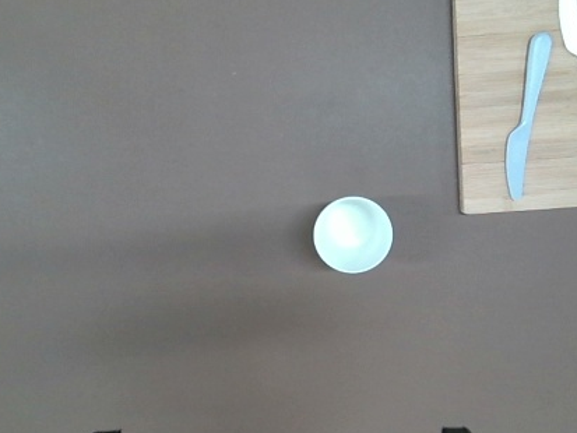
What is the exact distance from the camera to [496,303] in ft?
1.979

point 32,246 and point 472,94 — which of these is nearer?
point 472,94

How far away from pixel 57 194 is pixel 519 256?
20.84 inches

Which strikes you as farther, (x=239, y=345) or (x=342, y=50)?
(x=239, y=345)

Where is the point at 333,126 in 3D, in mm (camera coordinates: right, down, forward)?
(50, -99, 599)

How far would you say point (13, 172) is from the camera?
63.4 cm

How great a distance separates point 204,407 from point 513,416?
0.368 meters

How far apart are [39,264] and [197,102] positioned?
0.266 metres

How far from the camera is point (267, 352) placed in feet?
2.073

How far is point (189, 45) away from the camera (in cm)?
60.2

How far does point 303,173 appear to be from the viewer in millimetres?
607

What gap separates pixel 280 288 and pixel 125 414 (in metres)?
0.248

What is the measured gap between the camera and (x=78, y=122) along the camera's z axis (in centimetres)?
62.1

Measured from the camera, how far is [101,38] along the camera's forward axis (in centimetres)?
60.9

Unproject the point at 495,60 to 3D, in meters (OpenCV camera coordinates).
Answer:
(0.218, -0.164, 0.564)

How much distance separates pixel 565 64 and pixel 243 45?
342 millimetres

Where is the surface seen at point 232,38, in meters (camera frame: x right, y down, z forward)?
(-0.060, -0.192, 0.597)

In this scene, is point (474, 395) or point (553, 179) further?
point (474, 395)

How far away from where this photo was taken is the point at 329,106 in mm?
597

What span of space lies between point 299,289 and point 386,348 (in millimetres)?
122

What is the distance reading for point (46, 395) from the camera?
2.170 feet
